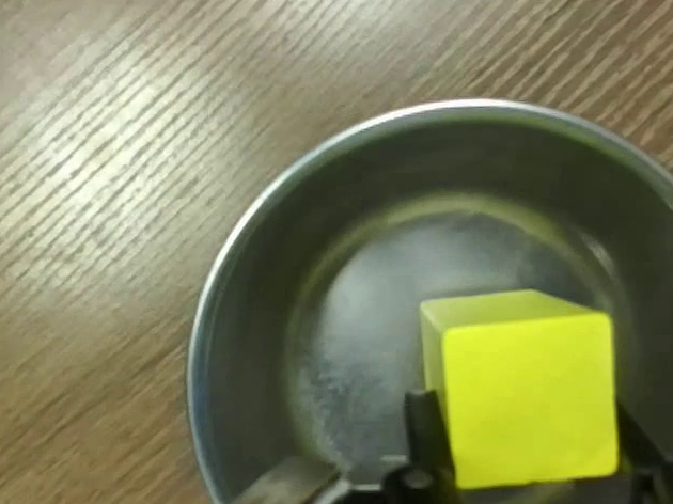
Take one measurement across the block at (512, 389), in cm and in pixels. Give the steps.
Real size: about 3.3 cm
Edge pixels: (436, 395), (615, 381)
Size in pixels = sqrt((615 - 436)^2 + (395 - 381)^2) = 180 px
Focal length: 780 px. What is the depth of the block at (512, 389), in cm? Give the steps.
Depth = focal length * real size / size in pixels = 780 * 3.3 / 180 = 14.3 cm
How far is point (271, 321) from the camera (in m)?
0.205
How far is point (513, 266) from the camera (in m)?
0.206
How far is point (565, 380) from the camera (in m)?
0.141
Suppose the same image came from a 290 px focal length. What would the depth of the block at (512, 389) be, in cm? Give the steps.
Depth = focal length * real size / size in pixels = 290 * 3.3 / 180 = 5.3 cm
